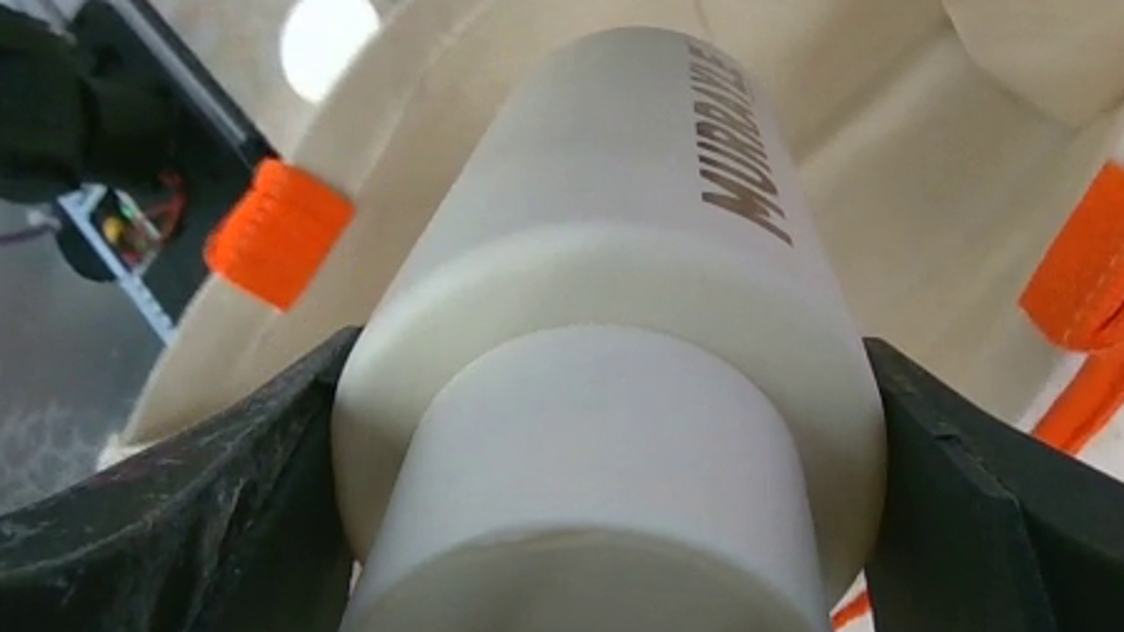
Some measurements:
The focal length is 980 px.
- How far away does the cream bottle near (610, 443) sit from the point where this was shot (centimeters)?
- I'd estimate 8.7 cm.
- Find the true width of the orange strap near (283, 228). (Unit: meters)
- Something like 0.029 m.
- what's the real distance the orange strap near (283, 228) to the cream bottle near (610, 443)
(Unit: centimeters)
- About 21.9 cm.
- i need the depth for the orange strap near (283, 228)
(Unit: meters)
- The depth is 0.281 m.
